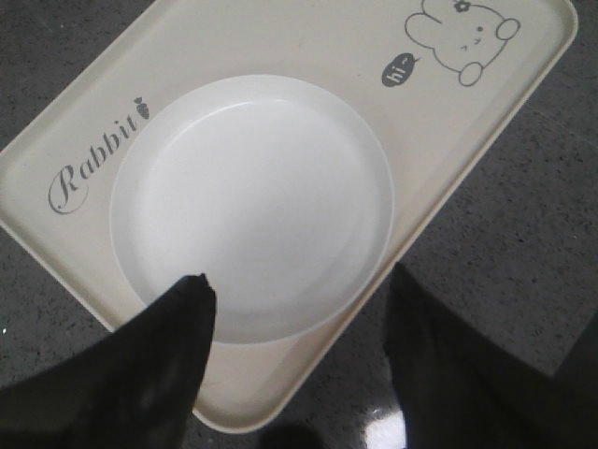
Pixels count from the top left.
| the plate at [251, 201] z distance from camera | 312 mm |
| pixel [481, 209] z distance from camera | 303 mm |
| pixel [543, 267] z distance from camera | 289 mm |
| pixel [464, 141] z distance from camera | 316 mm |
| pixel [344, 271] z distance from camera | 292 mm |
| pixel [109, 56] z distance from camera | 351 mm |
